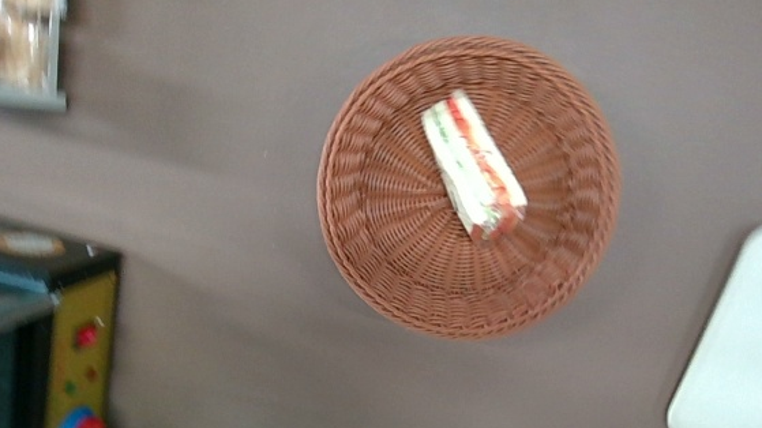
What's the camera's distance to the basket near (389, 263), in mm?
578
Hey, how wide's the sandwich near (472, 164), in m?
0.056
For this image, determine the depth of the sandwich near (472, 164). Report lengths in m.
0.470
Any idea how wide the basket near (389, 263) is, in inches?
11.5
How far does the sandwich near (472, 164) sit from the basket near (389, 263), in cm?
15.8
